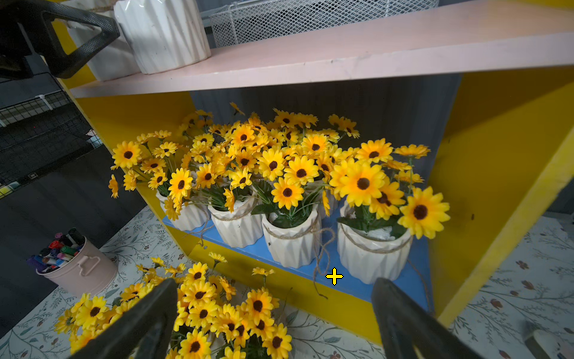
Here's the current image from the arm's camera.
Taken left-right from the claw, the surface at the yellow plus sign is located 8 centimetres right.
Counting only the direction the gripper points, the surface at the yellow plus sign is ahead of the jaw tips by 14 centimetres.
